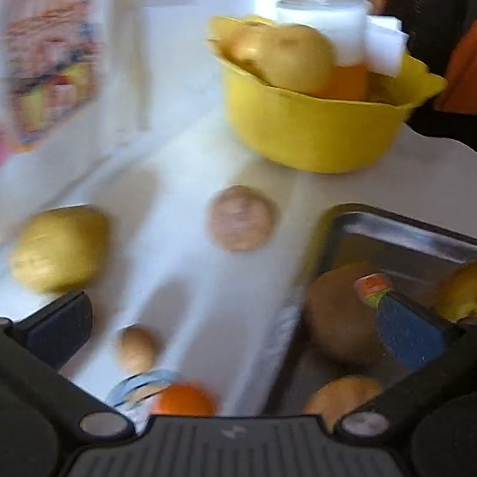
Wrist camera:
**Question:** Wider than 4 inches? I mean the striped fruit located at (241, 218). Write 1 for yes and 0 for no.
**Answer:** 0

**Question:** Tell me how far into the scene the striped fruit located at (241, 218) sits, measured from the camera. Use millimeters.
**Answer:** 304

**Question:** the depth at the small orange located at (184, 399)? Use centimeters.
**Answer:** 20.4

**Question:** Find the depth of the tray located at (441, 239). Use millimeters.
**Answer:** 334

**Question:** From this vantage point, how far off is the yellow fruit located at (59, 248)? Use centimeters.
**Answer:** 24.5

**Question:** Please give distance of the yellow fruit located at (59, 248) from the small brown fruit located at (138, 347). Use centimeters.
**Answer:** 7.3

